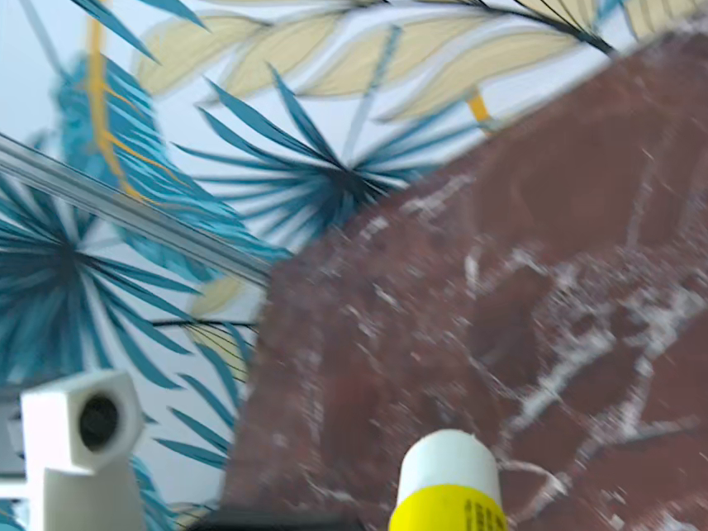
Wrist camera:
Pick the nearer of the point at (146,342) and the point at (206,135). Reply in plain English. From the camera's viewpoint, the closer of the point at (146,342) and the point at (206,135) is the point at (206,135).
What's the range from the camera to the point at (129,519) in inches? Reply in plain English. The distance from the camera to the point at (129,519) is 8.8 inches.
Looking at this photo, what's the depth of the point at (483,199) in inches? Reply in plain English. The point at (483,199) appears at a camera distance of 19.8 inches.
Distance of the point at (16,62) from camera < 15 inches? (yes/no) no
